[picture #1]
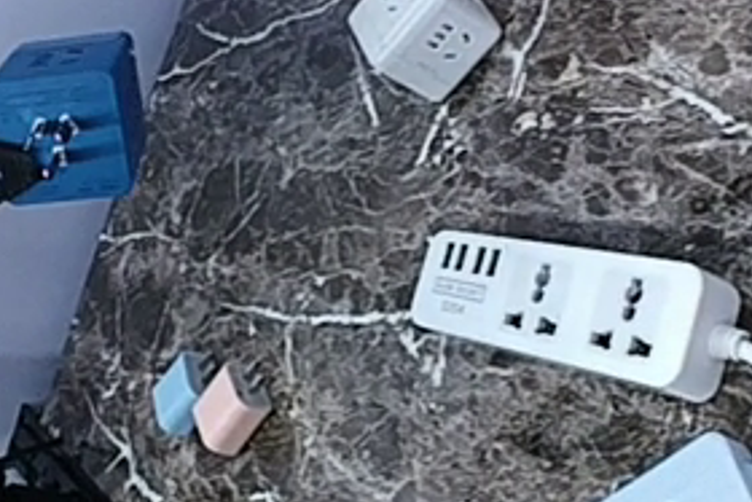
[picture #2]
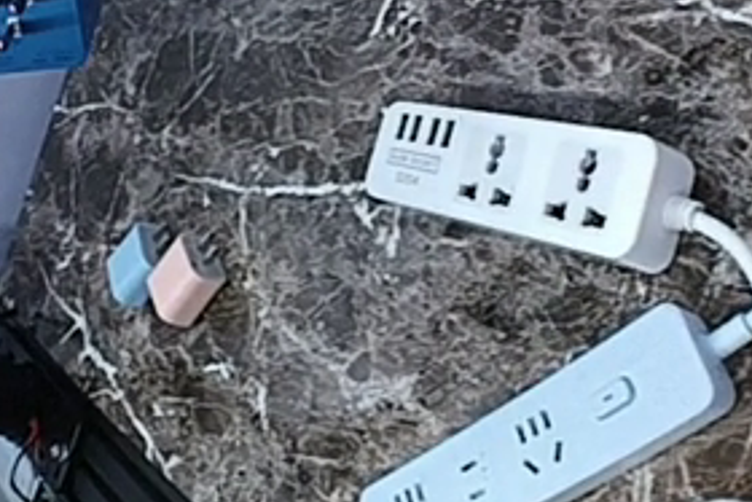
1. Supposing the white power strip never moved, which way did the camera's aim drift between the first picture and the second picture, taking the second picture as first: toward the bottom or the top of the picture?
the top
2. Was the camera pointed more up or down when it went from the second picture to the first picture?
up
